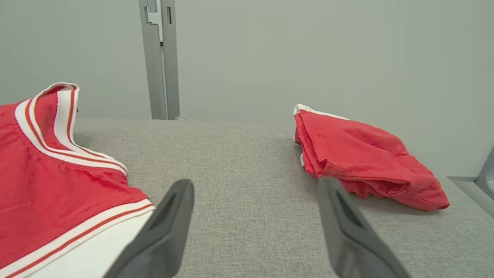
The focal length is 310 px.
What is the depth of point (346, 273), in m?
0.081
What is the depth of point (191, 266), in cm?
24.1
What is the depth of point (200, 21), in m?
0.709
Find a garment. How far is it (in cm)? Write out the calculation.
Position in the image: (355, 153)
Edges: (295, 140), (439, 183)
Span in pixels = √((439 - 295)² + (183 - 140)²) = 150 px
Physical span ≈ 15.2 cm
Distance = focal length · physical span / span in pixels = 310 · 15.2 / 150 = 31.4 cm
